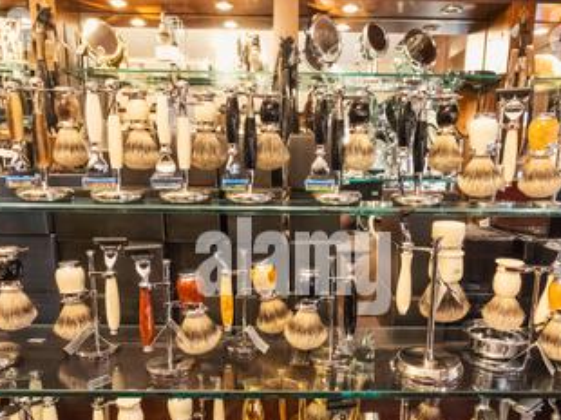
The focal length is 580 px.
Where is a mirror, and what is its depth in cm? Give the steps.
Pixel: (323, 42)
Edges: (321, 69), (323, 15)
Span in pixels = √((323 − 321)² + (69 − 15)²) = 54 px
Actual span ≈ 8.4 cm
Distance = focal length × actual span ÷ span in pixels = 580 × 8.4 ÷ 54 = 90.2 cm
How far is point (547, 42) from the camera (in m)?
1.071
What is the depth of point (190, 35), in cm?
112.5
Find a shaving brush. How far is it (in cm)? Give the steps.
Pixel: (482, 160)
Edges: (480, 198), (485, 113)
Span in pixels = √((485 − 480)² + (198 − 113)²) = 85 px
Actual span ≈ 11.2 cm
Distance = focal length × actual span ÷ span in pixels = 580 × 11.2 ÷ 85 = 76.4 cm
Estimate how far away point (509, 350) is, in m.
0.827
